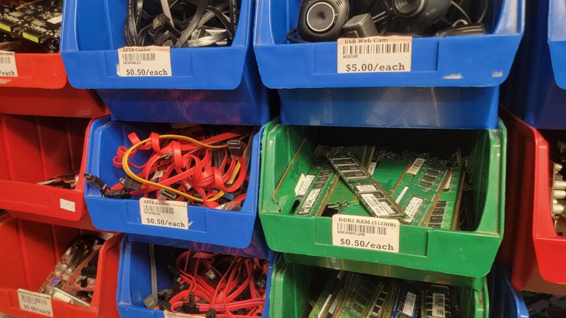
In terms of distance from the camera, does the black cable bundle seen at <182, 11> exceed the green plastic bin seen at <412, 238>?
Yes.
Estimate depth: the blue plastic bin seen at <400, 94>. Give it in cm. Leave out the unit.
50.8
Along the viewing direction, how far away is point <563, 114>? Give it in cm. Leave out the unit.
49.3
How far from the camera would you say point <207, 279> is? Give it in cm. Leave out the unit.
73.0
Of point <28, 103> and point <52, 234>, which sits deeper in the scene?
point <52, 234>
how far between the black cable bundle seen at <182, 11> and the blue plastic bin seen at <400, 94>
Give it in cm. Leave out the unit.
27.5
